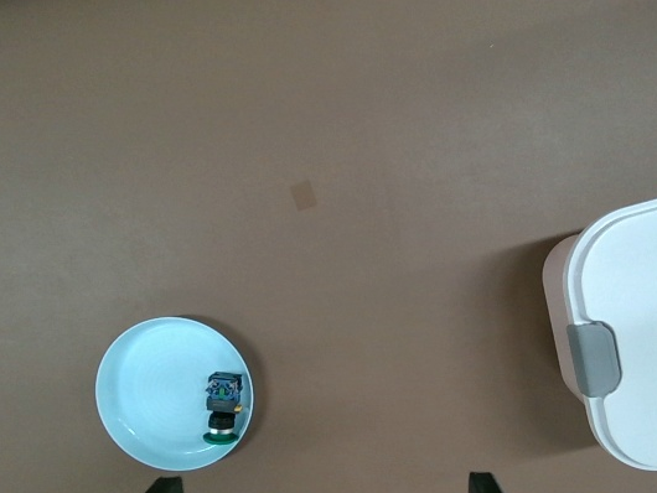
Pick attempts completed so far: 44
Prompt: What is the forward (approach-axis) distance from the jaw tips to the small blue-and-green-topped component seen at (222, 403) in centimetres? Roughly is fine.
Response: ~37 cm

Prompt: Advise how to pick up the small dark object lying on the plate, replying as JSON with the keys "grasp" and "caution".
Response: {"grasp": "Close the fingers gently across the narrow sides of its body and lift straight up.", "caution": "Keep the fingertips clear of the plate's rim so the plate doesn't tip or slide."}

Prompt: In this wrist-cam shot, is the small blue-and-green-topped component seen at (222, 403) right of the fingers?
Response: No

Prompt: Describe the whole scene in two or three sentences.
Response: The view looks down on a mostly empty, plain brown surface with a small square mark near the middle. A light blue plate carrying a small dark component is at the lower left, and a container with a white lid and a grey latch is cut off by the right edge. Two dark tips, likely the gripper's fingers, show at the bottom edge.

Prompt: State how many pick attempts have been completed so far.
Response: So far, 44 pick attempts have been completed.

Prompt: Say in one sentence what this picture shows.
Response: A brown surface seen from above holds a pale blue round plate with a small dark object on it, and a white-lidded container sits partly in view at the right.

